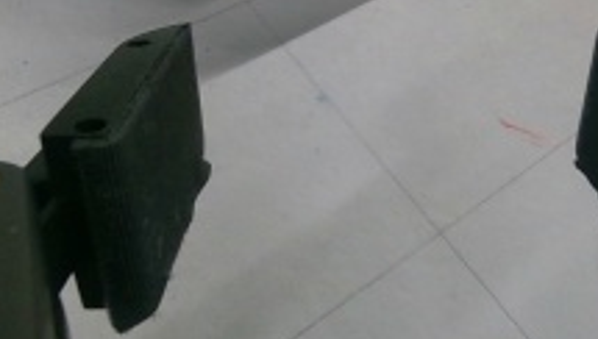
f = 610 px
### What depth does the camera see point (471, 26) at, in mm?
187

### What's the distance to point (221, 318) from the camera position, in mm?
139

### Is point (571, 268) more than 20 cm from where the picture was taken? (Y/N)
N.

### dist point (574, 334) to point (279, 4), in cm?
12.5

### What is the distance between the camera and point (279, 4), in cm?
18.8

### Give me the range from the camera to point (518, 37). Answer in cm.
18.5

